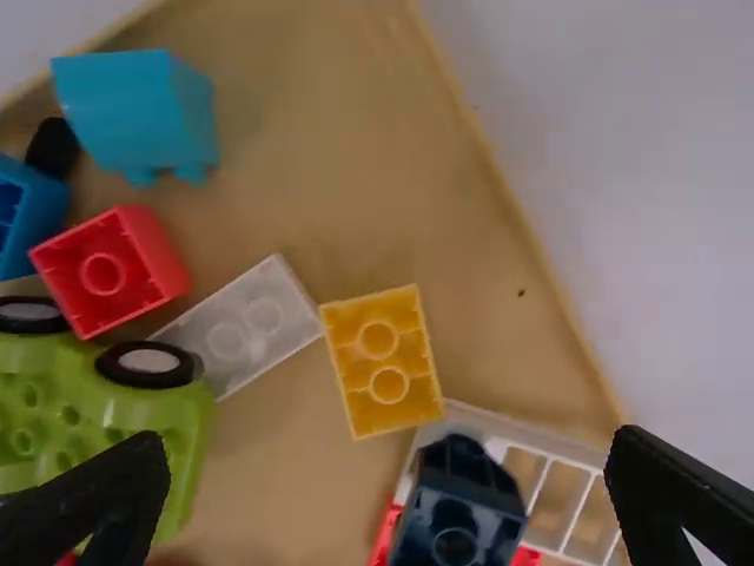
check: width of the small yellow plastic brick at [383, 361] < 2.4 in? (yes/no) yes
How far is the turquoise block at [143, 112] from me, looking through this camera (inches)? Round it. Leave out the unit. 5
The hollow red brick at [112, 271] — depth (inches)? Round it. Leave out the unit. 6
If you measured the small yellow plastic brick at [383, 361] with a tape, what would you get along its longest side (inches)? Round it. Leave out the unit. 2
Quick check: how far is the translucent white brick at [244, 323] from the turquoise block at [143, 112] (inches)? Round it. Leave out the unit. 3
